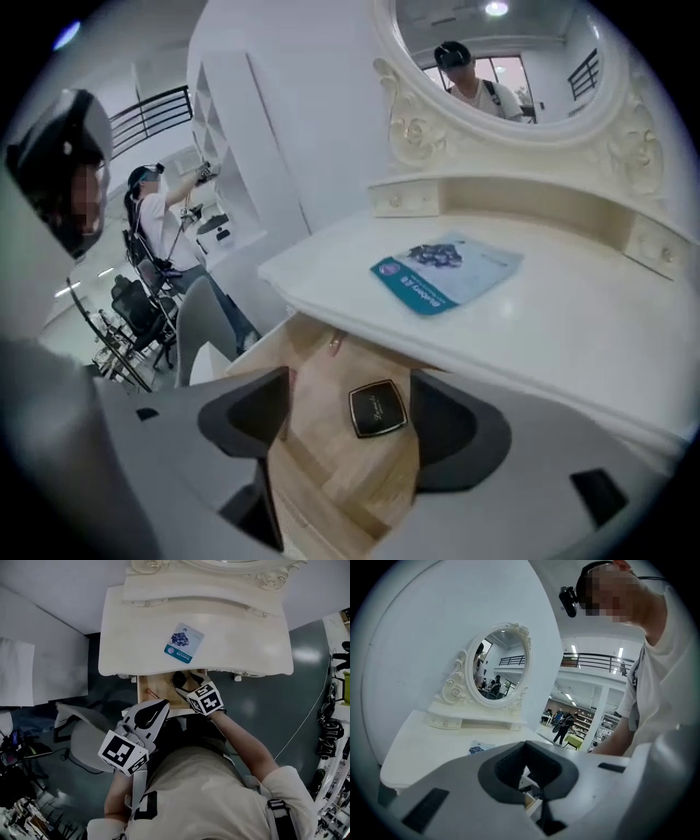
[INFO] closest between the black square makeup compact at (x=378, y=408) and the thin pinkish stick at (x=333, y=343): black square makeup compact
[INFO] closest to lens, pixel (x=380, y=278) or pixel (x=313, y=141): pixel (x=380, y=278)
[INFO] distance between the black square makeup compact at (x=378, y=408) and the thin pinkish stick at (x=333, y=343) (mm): 144
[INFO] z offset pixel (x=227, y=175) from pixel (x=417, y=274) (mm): 723
